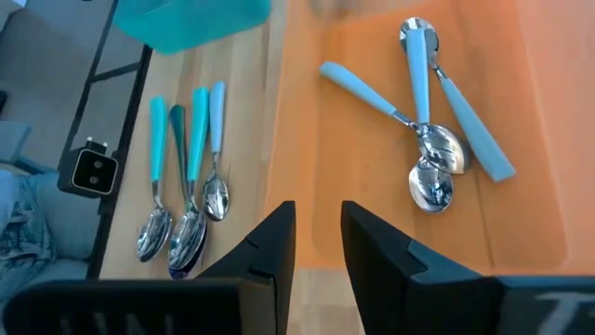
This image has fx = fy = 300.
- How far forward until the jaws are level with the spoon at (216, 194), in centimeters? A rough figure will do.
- Around 17 cm
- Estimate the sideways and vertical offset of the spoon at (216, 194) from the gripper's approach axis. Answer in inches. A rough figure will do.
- Left 3 in, down 3 in
